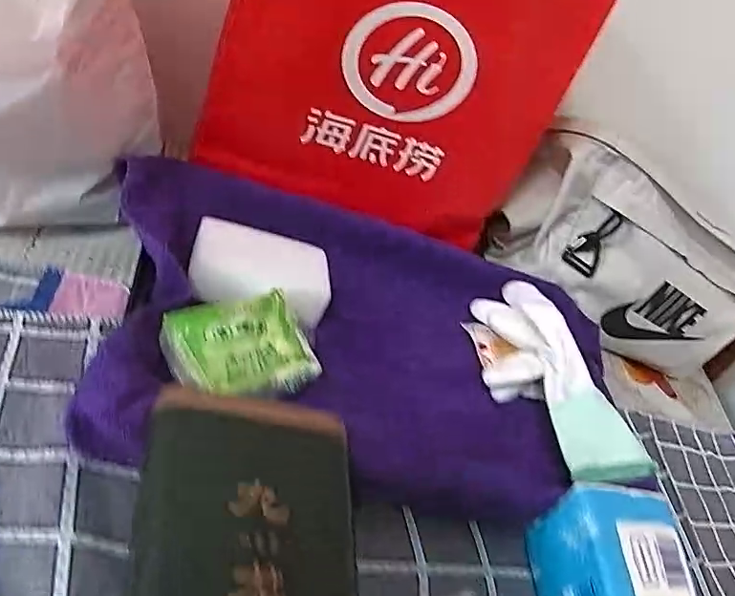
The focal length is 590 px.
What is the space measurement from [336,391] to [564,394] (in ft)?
0.50

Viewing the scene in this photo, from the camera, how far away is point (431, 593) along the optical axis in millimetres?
261

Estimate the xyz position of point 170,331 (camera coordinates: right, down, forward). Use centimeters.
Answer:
(-9.6, 1.5, 27.7)

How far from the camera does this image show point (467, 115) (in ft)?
1.28

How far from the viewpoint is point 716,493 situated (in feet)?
1.56

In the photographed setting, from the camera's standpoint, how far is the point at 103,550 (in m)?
0.20

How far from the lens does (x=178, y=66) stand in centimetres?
42.6

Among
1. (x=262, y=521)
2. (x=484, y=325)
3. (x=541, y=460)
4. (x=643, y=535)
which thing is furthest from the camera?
(x=484, y=325)

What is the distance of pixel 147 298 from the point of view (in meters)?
0.29

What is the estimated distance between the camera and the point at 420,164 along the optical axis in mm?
412

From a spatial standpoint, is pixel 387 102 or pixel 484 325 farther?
pixel 484 325

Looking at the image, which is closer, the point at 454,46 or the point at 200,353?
the point at 200,353

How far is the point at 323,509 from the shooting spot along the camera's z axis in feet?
0.66

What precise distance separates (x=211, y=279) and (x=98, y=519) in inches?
5.99

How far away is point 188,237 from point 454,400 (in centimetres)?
19.2

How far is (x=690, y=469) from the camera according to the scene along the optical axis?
1.564 feet

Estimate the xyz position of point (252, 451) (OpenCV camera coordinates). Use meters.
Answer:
(-0.042, 0.056, 0.206)

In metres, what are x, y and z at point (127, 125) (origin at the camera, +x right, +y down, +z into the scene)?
(-0.138, -0.113, 0.330)

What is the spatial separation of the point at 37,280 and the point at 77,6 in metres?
0.16

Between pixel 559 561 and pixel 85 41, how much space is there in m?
0.36

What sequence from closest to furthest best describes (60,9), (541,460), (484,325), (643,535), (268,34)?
1. (60,9)
2. (643,535)
3. (268,34)
4. (541,460)
5. (484,325)

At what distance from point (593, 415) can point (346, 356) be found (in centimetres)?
16.2
